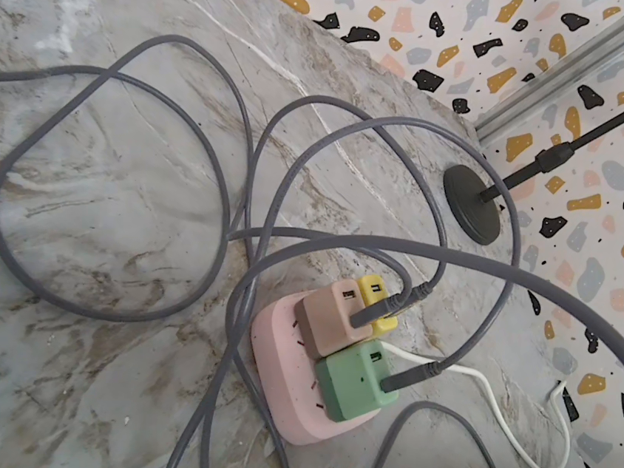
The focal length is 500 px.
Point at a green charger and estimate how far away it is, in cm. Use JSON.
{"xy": [351, 372], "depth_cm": 32.4}
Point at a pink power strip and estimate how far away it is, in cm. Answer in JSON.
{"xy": [277, 342], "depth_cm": 33.7}
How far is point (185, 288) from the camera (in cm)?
33.9
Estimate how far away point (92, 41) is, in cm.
36.8
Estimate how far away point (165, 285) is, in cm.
32.9
